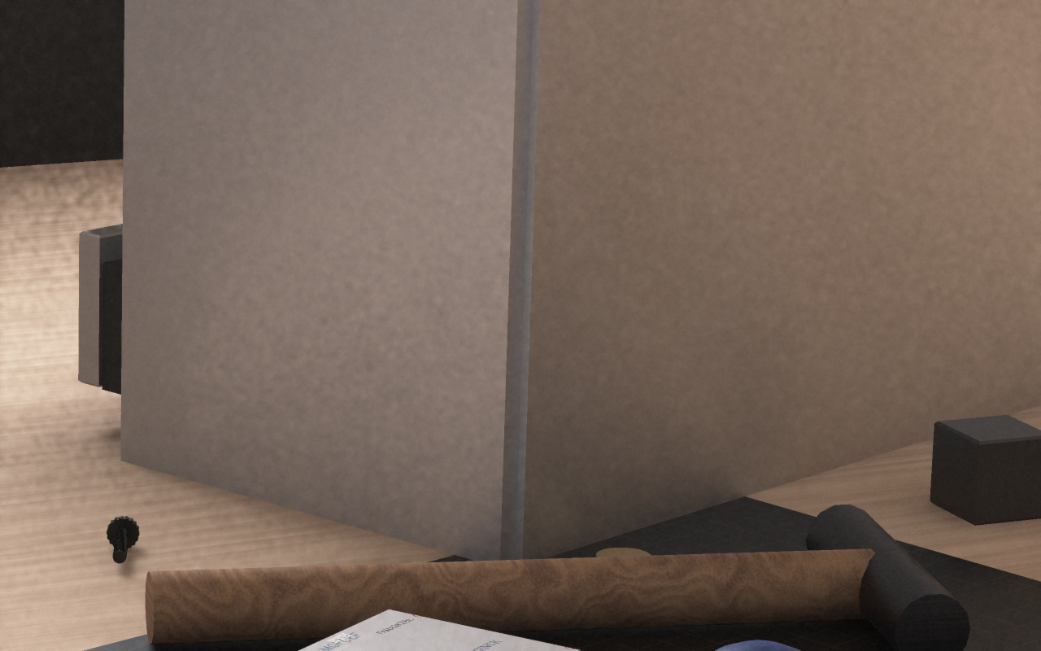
3 feet: is the bolt at (122,536) farther than that from the camera?
yes
3 feet: is the cube at (986,469) farther than that from the camera?
yes
3.3 feet: is the surface at (230,471) farther than that from the camera?
yes
5 feet: is the surface at (38,58) farther than that from the camera?
yes
2 feet: is the hammer at (578,592) farther than that from the camera?
yes
10 feet: is the surface at (868,549) farther than that from the camera?
no
